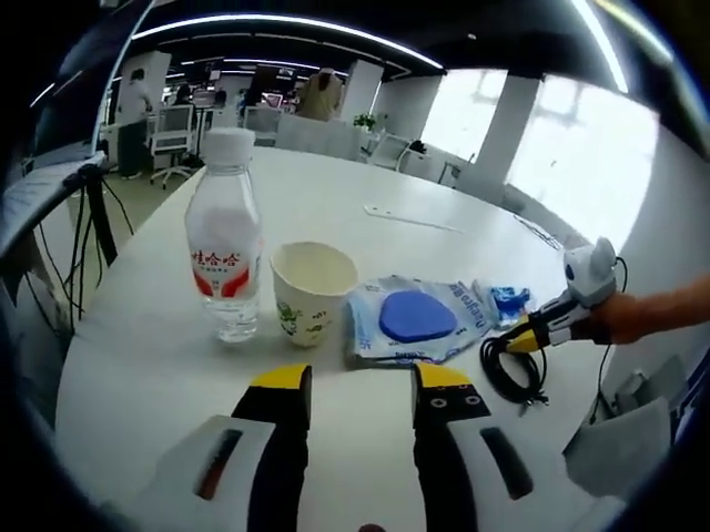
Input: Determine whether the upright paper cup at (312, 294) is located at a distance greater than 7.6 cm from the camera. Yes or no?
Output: Yes
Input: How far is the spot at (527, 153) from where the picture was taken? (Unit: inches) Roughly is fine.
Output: 86 in, roughly.
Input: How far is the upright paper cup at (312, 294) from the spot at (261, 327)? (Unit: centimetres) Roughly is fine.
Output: Just about 9 cm.
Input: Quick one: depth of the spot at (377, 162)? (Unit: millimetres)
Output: About 2507 mm from the camera.
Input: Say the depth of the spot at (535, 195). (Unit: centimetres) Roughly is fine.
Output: That's 218 cm.
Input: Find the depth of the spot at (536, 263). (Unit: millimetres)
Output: Roughly 676 mm.
